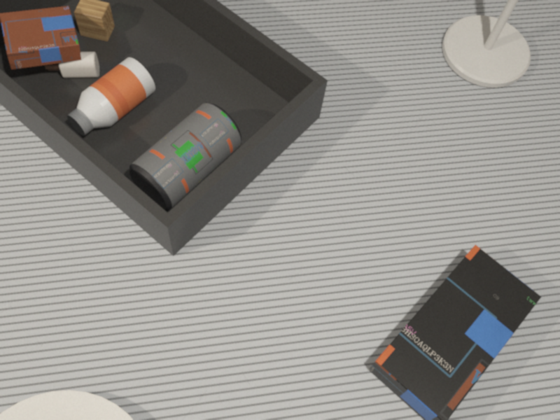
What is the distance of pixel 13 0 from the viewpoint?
79.2 centimetres

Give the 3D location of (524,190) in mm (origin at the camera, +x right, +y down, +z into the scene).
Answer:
(301, -24, 786)

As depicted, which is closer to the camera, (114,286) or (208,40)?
(114,286)

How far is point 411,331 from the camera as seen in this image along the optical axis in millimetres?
655

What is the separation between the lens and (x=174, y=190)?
693mm

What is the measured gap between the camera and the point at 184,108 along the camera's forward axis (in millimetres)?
801

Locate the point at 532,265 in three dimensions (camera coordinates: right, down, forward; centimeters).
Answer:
(29.3, 6.5, 74.1)

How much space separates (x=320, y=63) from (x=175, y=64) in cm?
19.2

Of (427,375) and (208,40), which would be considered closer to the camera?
(427,375)

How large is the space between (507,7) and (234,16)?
0.340m

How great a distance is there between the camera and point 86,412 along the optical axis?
0.620m

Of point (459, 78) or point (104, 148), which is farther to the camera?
point (459, 78)

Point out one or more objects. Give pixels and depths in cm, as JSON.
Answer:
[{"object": "charger", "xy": [78, 66], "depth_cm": 78.5}, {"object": "can", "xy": [186, 155], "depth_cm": 69.8}, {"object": "box", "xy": [40, 37], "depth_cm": 75.6}]

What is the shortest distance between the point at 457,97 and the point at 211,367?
1.550 ft

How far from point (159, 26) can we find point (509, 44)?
0.477 metres

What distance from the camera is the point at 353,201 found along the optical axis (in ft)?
2.500

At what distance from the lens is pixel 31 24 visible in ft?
2.508

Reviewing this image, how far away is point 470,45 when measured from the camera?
2.846ft
